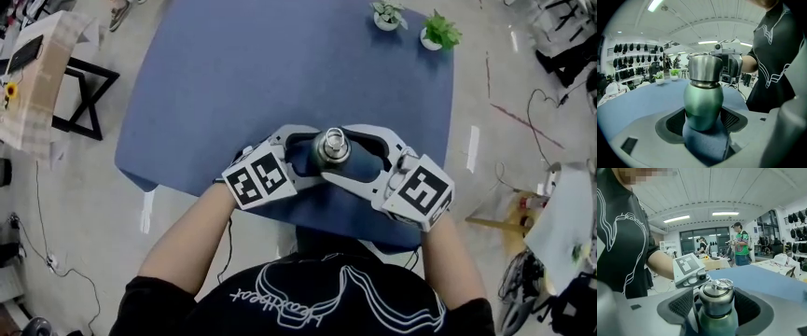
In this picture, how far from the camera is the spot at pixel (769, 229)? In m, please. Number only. 3.41
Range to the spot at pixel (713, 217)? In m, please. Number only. 3.50
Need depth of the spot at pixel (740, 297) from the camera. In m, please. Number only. 0.07
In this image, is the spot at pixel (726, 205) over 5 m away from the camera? no
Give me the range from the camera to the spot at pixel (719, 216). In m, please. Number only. 3.34
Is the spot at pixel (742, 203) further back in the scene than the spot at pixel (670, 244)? no
